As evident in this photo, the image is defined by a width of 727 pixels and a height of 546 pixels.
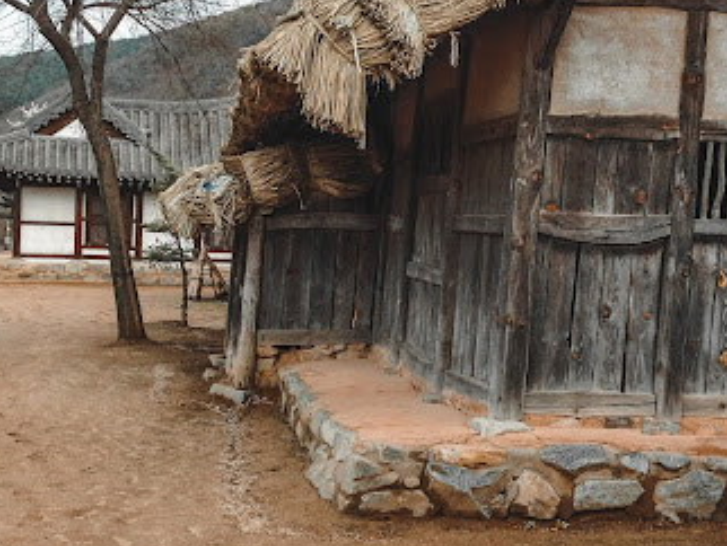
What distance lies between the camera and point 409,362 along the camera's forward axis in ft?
27.4

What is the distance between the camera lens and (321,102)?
6.36m

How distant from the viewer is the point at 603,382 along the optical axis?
21.1 feet

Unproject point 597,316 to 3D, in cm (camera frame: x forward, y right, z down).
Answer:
(639, 147, 28)

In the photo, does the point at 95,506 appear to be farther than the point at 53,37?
No

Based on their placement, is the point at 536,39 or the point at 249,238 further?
the point at 249,238

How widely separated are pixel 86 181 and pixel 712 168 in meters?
21.0

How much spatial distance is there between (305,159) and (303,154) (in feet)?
0.15

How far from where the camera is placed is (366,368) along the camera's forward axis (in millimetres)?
9022

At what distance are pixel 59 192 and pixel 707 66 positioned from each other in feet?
71.9

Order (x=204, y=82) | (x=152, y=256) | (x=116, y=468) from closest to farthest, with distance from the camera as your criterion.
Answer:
(x=116, y=468) → (x=152, y=256) → (x=204, y=82)

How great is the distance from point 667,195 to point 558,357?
1.22 meters

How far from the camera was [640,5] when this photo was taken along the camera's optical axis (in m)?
6.23

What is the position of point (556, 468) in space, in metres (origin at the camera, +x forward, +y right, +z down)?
(5.97, 1.13, 1.14)

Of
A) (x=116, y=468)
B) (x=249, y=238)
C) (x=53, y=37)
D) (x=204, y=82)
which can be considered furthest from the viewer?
(x=204, y=82)

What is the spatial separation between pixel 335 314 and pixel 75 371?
316cm

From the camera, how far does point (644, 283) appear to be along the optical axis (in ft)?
21.0

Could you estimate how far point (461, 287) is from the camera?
7.24 meters

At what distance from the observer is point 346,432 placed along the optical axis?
634 cm

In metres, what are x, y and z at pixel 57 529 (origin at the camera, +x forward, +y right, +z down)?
(5.91, -1.75, 1.46)

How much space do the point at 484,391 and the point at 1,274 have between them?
20593 mm

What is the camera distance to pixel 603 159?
250 inches

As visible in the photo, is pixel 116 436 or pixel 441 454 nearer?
pixel 441 454
